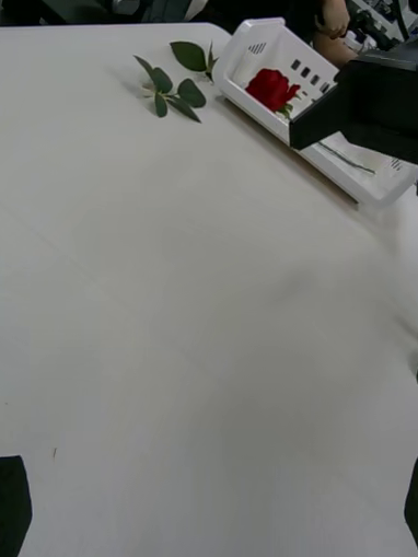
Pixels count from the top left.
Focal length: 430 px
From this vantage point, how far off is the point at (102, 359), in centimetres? 29.1 centimetres, roughly.
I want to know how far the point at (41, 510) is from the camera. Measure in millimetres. It's 221 millimetres away.
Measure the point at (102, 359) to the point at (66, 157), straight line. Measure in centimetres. Straight line: 21.2 centimetres.
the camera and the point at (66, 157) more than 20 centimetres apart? Yes.
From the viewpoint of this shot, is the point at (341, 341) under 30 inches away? Yes.
